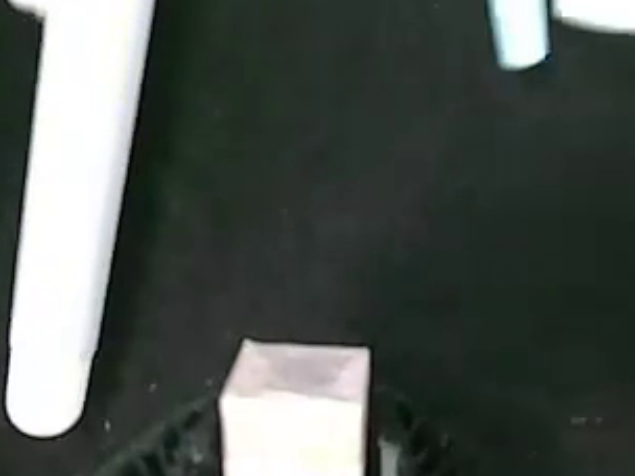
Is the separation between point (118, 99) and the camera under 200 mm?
Yes.
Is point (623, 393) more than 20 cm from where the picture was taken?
No.
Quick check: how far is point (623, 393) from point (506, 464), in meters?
Approximately 0.022 m.
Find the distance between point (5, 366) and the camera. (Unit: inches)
Approximately 5.9 in.
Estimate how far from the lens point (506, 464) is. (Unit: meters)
Approximately 0.149 m.
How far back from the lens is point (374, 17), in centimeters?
Approximately 12.3 cm.
